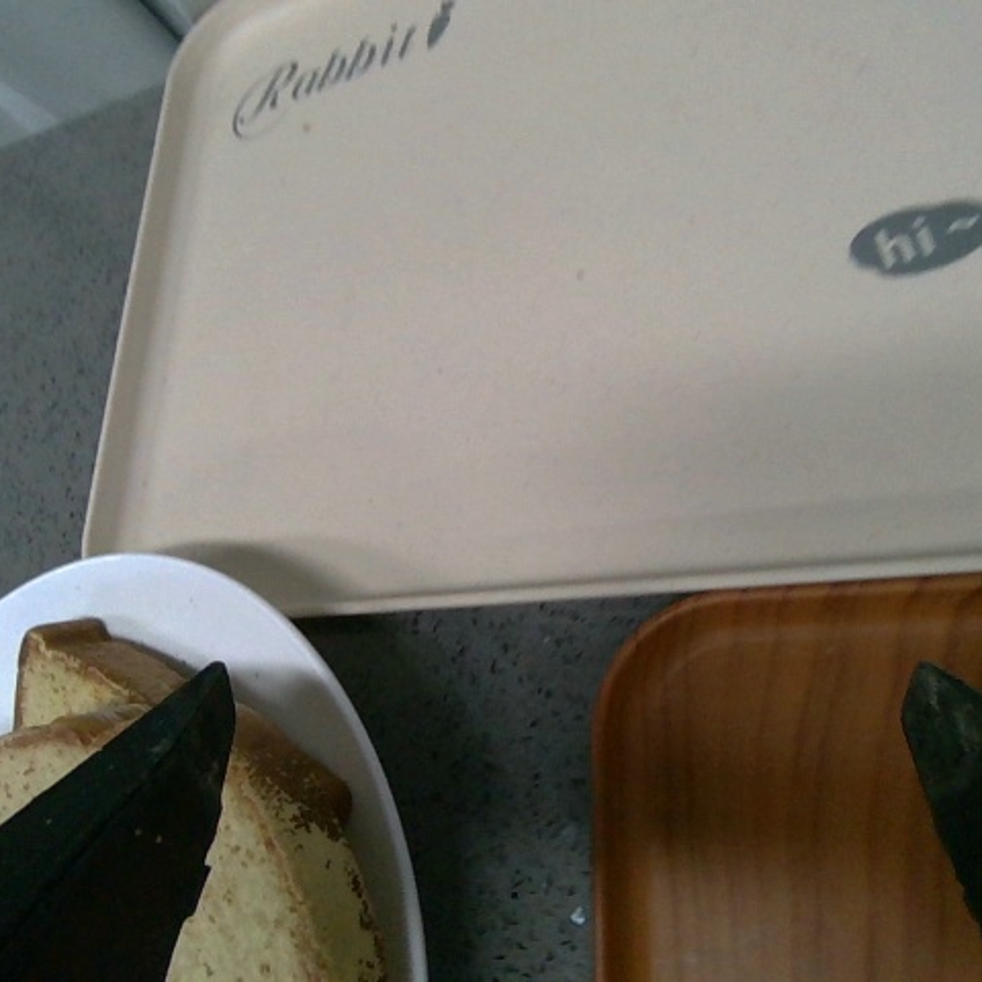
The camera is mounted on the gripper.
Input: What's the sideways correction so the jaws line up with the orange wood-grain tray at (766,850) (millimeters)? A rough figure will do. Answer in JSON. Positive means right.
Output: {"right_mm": 51}
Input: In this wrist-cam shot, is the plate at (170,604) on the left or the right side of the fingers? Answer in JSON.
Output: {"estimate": "left"}
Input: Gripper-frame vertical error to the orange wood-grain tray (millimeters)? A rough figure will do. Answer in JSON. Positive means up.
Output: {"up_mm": -79}
